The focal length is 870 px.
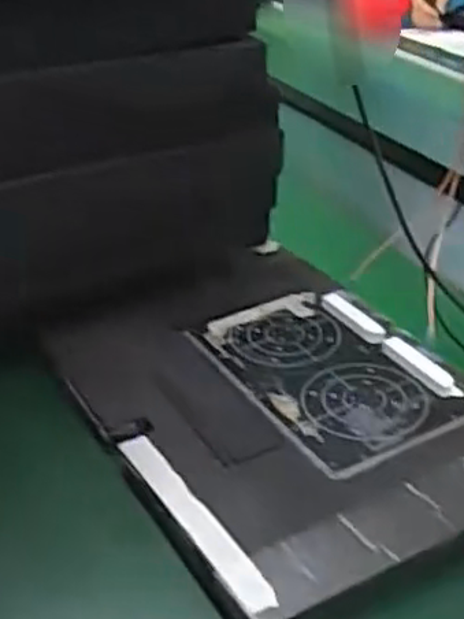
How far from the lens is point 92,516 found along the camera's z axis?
1.901 ft

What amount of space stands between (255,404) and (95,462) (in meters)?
0.121

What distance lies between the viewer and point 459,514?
1.775 ft

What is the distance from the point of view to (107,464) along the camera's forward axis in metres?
0.605

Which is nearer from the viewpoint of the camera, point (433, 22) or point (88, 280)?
point (88, 280)

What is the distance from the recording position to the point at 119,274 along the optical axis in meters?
0.717

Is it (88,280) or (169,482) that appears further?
(88,280)

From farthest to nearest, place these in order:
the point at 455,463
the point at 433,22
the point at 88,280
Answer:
the point at 433,22 → the point at 88,280 → the point at 455,463

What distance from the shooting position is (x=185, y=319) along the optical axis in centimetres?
71.6

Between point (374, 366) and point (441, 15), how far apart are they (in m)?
1.138

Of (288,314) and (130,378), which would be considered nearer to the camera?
(130,378)

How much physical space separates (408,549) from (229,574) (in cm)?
10.8

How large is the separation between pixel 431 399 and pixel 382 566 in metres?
0.156

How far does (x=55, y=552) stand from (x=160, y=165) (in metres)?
0.317

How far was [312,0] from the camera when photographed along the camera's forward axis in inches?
65.89

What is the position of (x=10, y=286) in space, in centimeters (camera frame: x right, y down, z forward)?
(-18.4, -1.9, 71.8)

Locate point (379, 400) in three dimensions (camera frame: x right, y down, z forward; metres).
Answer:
(0.107, 0.066, 0.629)

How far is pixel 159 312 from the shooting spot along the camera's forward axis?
72.3 centimetres

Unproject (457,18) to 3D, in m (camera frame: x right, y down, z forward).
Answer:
(0.403, -0.518, 1.565)

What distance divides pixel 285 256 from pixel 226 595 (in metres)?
0.390

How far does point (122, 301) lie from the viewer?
729mm

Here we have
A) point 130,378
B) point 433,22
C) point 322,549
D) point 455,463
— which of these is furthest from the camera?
point 433,22

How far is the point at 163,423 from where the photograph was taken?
608mm
